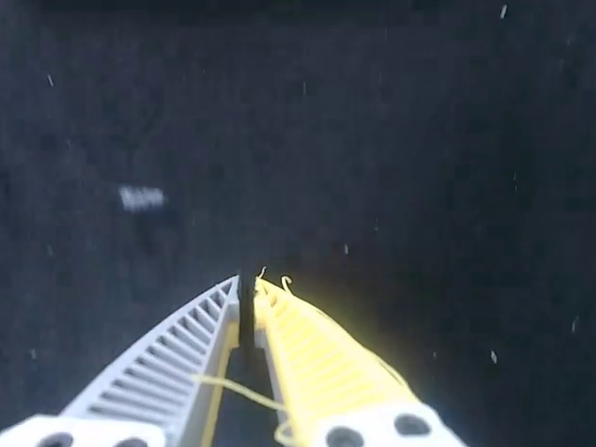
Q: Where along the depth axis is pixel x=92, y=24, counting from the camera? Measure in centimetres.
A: I'd estimate 15.6 centimetres.
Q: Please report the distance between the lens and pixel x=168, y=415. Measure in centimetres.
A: 7.9 centimetres, roughly.
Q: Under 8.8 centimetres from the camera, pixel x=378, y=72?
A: no
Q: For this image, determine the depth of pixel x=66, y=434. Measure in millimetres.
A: The depth is 70 millimetres.
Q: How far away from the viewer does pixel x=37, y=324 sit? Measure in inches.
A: It's about 5.3 inches away.
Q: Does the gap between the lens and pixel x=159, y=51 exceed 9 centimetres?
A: yes
